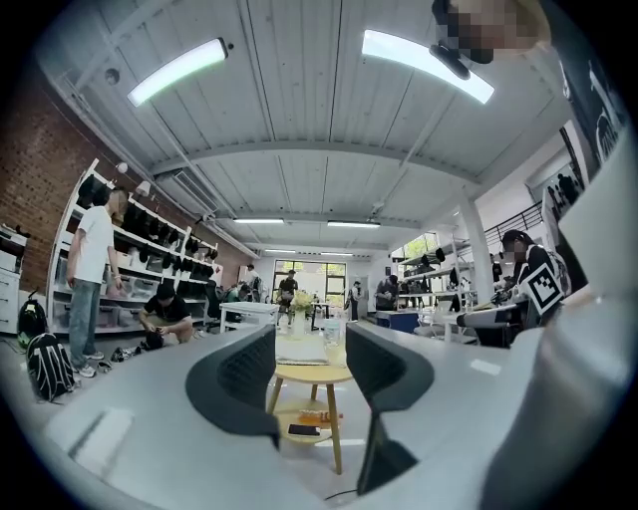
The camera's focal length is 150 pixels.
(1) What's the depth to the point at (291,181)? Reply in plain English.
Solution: Along the camera's viewing axis, the point at (291,181) is 2.620 meters out.
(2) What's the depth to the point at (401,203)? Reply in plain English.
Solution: Along the camera's viewing axis, the point at (401,203) is 3.004 meters out.
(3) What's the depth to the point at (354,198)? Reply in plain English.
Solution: Along the camera's viewing axis, the point at (354,198) is 3.012 meters out.
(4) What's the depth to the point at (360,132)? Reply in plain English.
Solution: Along the camera's viewing axis, the point at (360,132) is 1.590 meters out.
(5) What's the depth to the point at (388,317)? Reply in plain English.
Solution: Along the camera's viewing axis, the point at (388,317) is 2.633 meters out.
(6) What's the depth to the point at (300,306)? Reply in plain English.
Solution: Along the camera's viewing axis, the point at (300,306) is 0.906 meters out.
